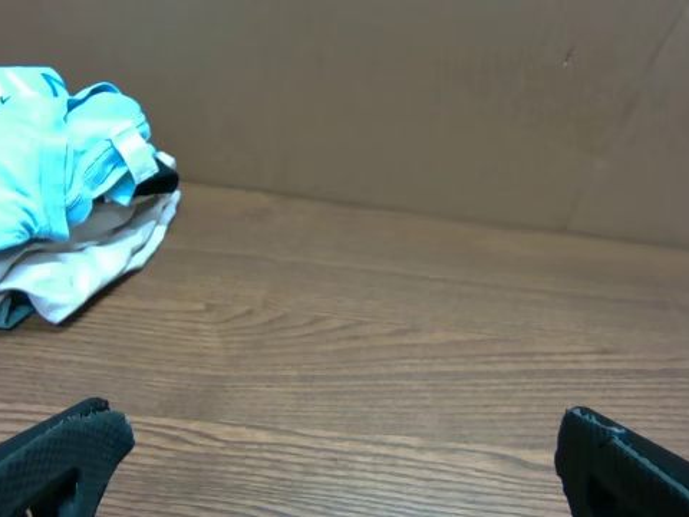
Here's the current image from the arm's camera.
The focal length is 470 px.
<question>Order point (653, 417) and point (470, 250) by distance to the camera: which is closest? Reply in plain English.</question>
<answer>Point (653, 417) is closest.</answer>
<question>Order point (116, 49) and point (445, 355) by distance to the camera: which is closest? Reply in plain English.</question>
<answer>Point (445, 355) is closest.</answer>
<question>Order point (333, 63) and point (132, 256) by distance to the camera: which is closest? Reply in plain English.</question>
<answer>Point (132, 256) is closest.</answer>
